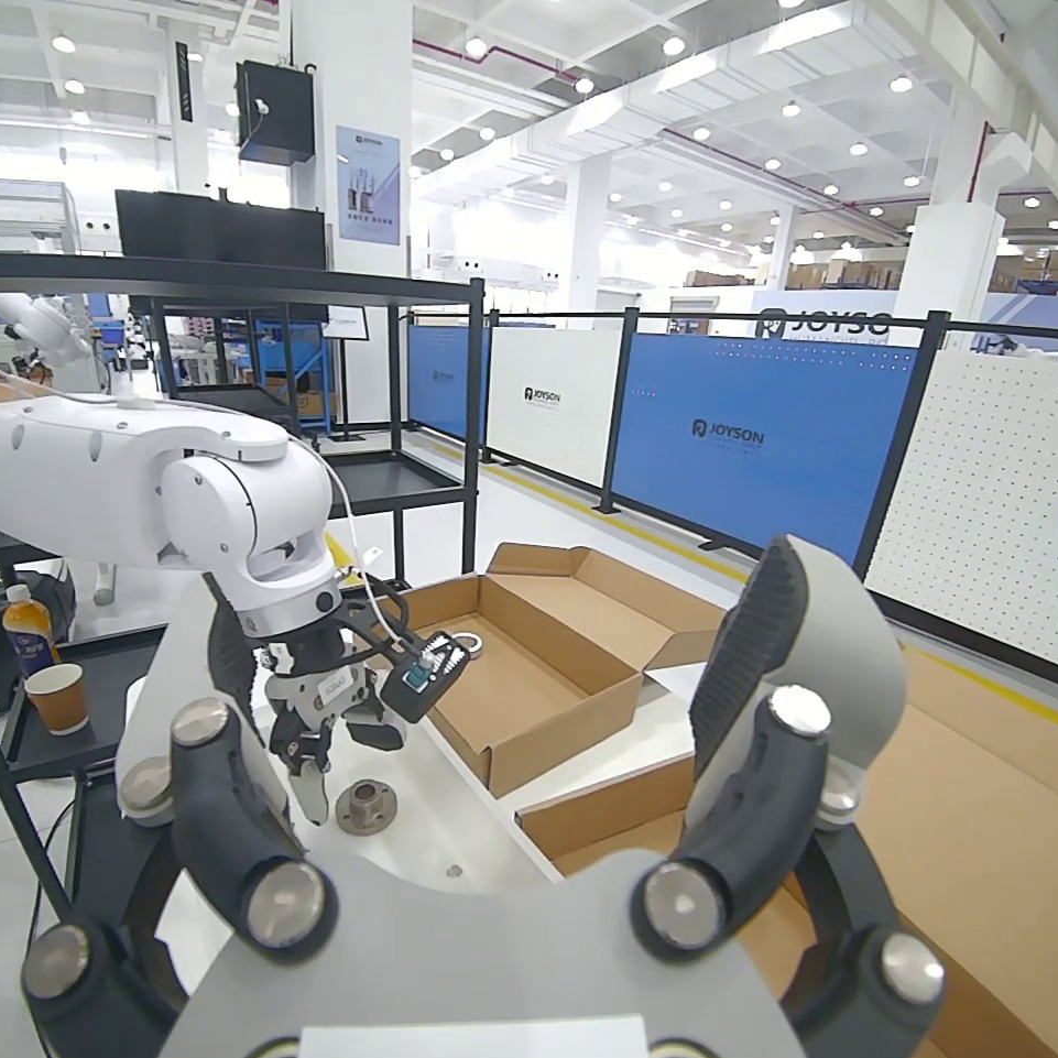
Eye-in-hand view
What distance separates the flange near (369, 807) from the camera?
0.437 m
How far should the jaws open to grab the flange near (369, 807)?
0.052 m
